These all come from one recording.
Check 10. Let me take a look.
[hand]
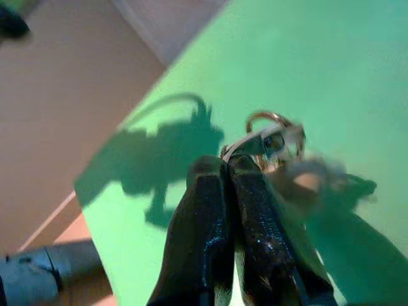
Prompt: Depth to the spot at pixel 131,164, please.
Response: ~281 mm

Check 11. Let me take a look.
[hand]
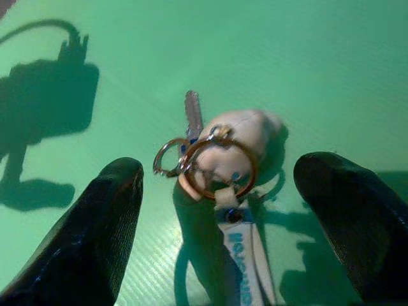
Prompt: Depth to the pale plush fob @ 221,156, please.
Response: ~109 mm

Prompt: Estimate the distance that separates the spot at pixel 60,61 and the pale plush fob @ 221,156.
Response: ~150 mm

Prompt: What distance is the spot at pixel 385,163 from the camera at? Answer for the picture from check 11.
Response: ~112 mm

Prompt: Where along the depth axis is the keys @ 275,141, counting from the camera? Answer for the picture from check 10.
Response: ~118 mm

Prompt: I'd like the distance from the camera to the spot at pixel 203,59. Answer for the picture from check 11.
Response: ~153 mm

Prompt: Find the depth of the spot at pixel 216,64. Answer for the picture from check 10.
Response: ~277 mm

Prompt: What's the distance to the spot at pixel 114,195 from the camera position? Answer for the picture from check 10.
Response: ~272 mm

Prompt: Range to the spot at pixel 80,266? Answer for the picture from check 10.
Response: ~355 mm

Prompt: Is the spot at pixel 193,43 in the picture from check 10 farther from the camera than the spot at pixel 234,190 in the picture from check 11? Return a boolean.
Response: true

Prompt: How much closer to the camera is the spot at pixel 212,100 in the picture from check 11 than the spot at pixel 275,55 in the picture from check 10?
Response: 96 mm

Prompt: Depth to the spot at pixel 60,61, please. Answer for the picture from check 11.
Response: ~186 mm

